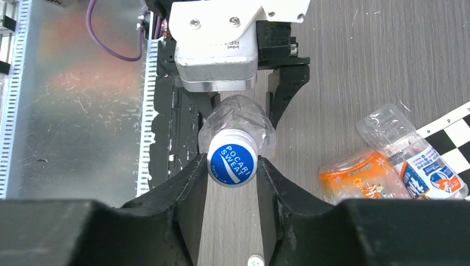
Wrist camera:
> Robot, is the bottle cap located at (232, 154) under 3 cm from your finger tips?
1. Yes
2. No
1
